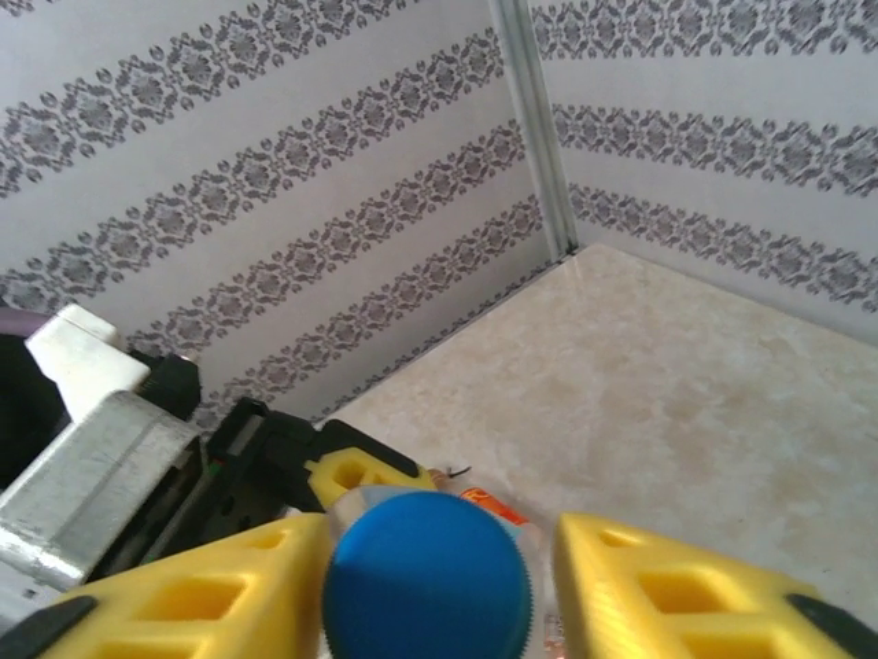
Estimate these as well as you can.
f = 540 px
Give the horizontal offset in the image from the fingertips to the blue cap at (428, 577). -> 2 mm to the left
